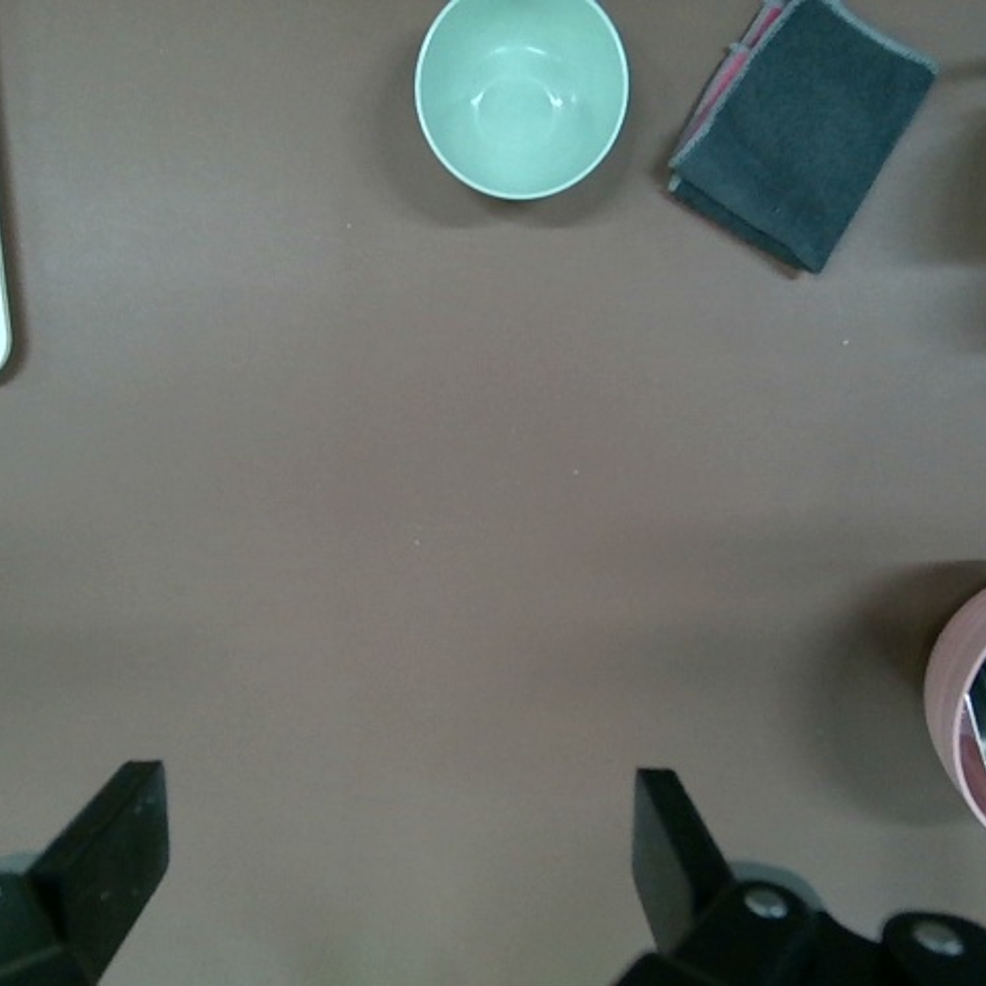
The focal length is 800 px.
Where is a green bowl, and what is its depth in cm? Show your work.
Position in the image: (520, 87)
Edge pixels: (415, 99), (627, 99)
Size in pixels = 627 - 415 = 212 px
True size ≈ 12.0 cm
Distance from the camera = focal length × true size / size in pixels = 800 × 12.0 / 212 = 45.3 cm
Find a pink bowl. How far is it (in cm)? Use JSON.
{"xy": [984, 617], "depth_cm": 47.6}
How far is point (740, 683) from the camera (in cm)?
56.1
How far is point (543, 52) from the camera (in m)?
0.466
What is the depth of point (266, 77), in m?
0.489
